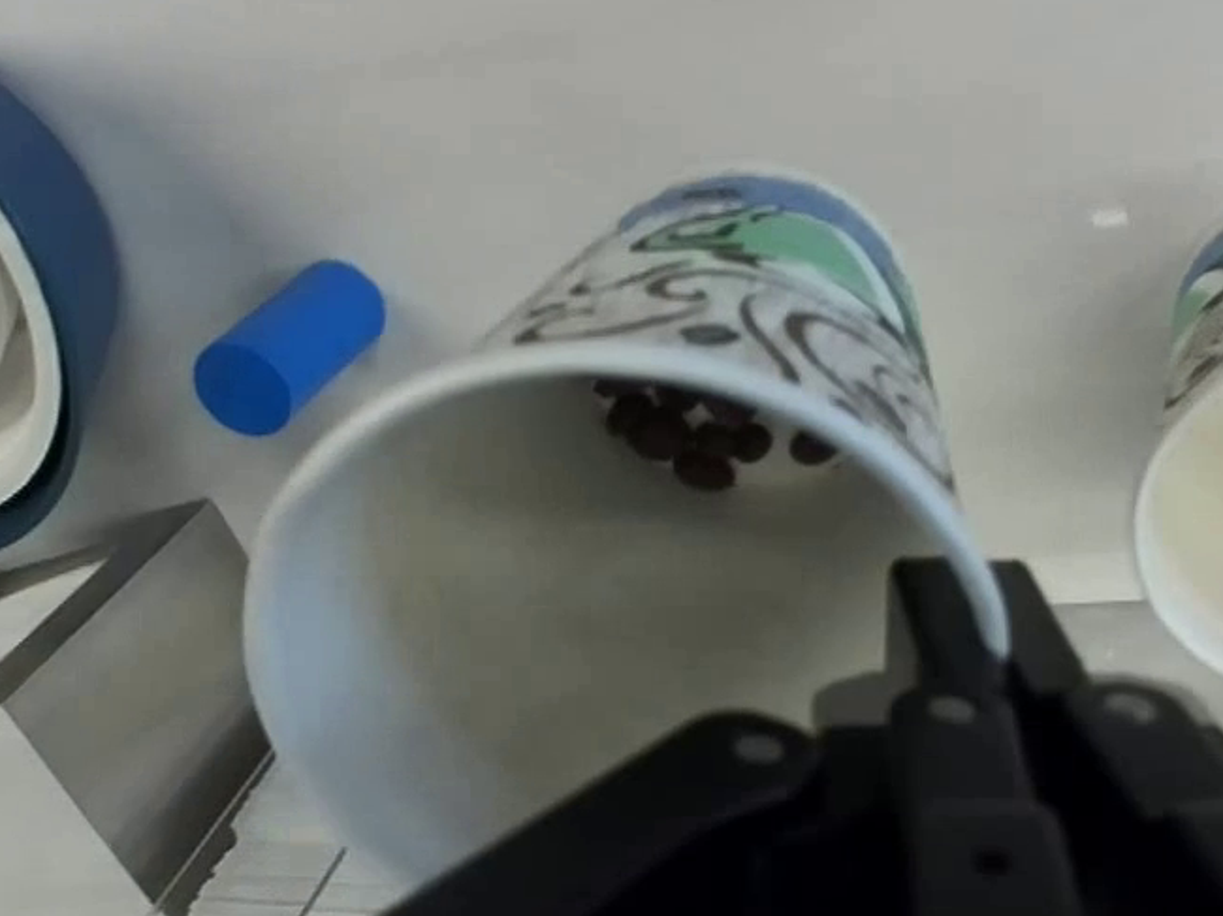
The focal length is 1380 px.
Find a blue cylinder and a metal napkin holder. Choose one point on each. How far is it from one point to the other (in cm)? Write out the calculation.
Blue cylinder: at (288, 345), depth ≈ 37.9 cm
Metal napkin holder: at (110, 715), depth ≈ 43.5 cm
Difference across the image ≈ 13.4 cm
Depth difference = 43.5 - 37.9 = 5.6 cm
Distance = √(difference across the image² + depth difference²) = √(13.4² + 5.6²) = 14.5 cm
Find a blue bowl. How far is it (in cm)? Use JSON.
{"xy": [55, 245], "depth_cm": 39.0}
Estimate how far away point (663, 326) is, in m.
0.148
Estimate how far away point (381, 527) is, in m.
0.180
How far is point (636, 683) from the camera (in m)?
0.204
